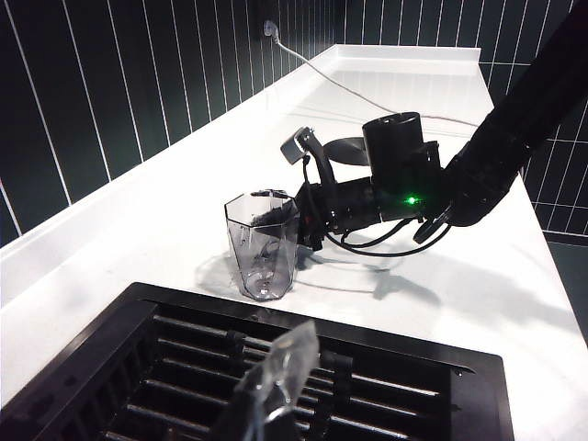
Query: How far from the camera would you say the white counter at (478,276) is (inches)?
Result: approx. 19.9 inches
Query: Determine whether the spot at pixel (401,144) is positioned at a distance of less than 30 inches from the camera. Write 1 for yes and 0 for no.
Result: 1
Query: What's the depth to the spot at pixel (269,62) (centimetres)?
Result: approx. 112.1 centimetres
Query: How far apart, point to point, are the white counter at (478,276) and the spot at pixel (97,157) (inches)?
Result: approx. 20.5 inches
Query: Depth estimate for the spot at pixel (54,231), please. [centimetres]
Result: approx. 50.7 centimetres
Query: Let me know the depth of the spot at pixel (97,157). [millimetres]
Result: approx. 576 millimetres
